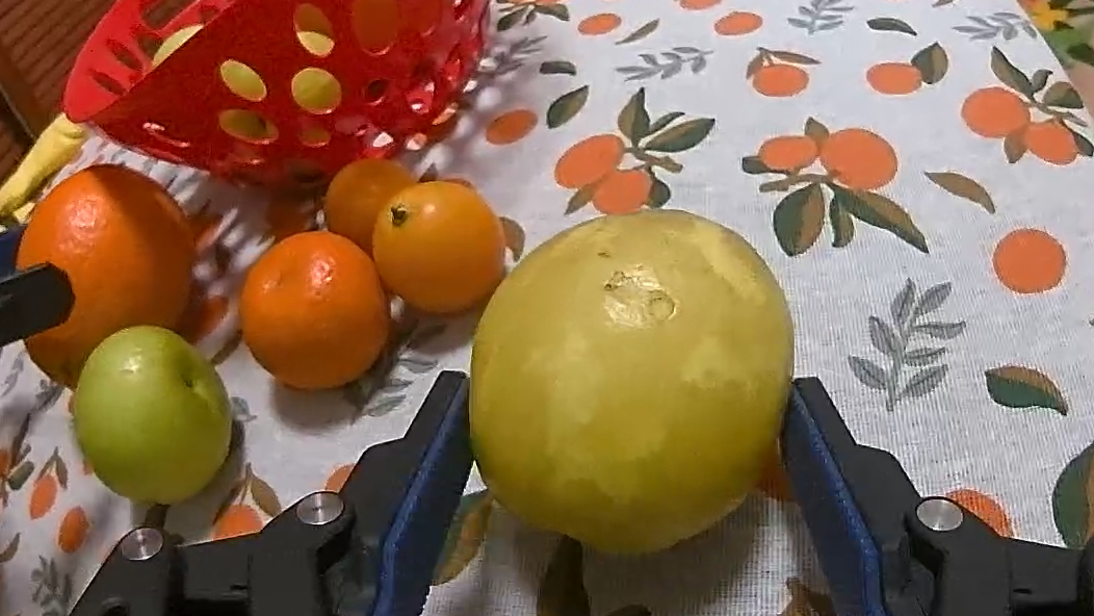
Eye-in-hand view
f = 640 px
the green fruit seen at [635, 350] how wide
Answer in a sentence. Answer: For the green fruit seen at [635, 350], the width is 5.3cm.
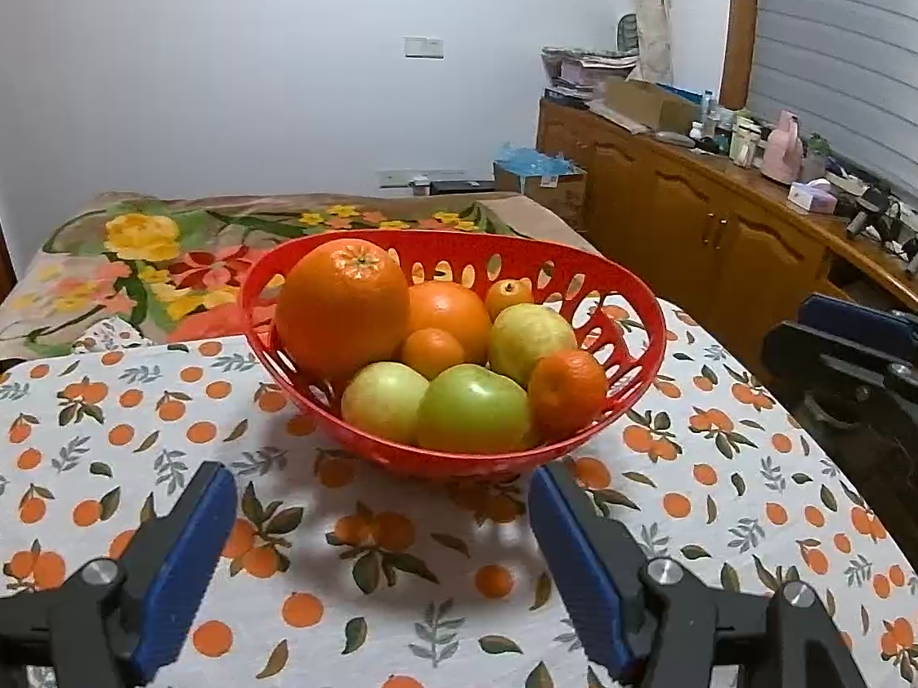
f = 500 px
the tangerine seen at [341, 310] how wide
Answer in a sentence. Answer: For the tangerine seen at [341, 310], the width is 7.6cm.
